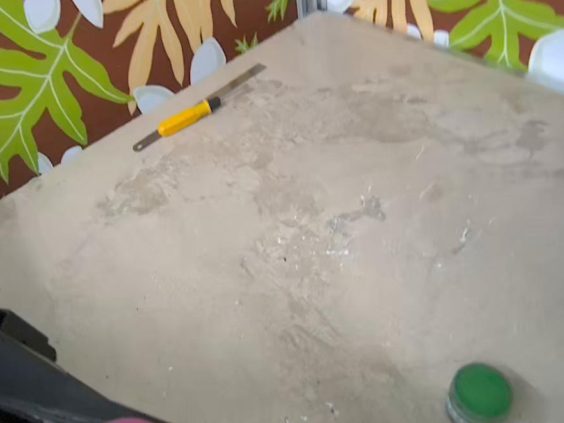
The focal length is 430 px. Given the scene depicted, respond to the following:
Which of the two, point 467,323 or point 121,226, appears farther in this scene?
point 121,226

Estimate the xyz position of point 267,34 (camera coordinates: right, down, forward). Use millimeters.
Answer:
(-30, -278, 765)

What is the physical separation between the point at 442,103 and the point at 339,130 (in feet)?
0.38

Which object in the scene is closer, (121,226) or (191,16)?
(121,226)

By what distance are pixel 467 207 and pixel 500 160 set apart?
6.8 centimetres

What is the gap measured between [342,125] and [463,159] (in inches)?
5.30

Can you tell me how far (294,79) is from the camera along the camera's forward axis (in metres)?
0.61

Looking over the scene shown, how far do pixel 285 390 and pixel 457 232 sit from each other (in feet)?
0.66

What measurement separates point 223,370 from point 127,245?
0.592ft

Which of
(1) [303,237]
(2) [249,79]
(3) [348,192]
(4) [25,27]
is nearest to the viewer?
(1) [303,237]

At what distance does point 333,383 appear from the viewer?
12.43 inches

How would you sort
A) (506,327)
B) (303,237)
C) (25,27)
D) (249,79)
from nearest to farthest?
(506,327) < (303,237) < (25,27) < (249,79)

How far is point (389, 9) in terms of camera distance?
68.9cm

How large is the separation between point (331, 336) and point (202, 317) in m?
0.11

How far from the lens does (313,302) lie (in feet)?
1.20

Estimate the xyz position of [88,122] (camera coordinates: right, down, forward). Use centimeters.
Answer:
(-28.5, -12.0, 61.5)

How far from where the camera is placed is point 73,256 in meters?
0.44

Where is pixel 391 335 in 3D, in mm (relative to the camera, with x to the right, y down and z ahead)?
(82, 90, 336)

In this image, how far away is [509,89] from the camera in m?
0.52

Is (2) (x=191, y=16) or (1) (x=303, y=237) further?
(2) (x=191, y=16)

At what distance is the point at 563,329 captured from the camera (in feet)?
1.07

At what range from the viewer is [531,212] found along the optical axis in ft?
1.31

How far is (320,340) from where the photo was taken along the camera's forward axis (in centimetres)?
34.0
